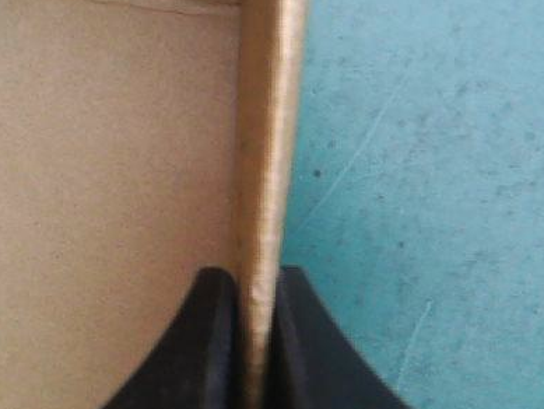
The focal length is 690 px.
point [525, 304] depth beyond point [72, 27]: 2.9 centimeters.
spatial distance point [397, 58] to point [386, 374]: 8.3 centimeters.
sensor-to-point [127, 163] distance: 16.5 centimeters.
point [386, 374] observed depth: 19.0 centimeters.
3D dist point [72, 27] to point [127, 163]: 3.5 centimeters.
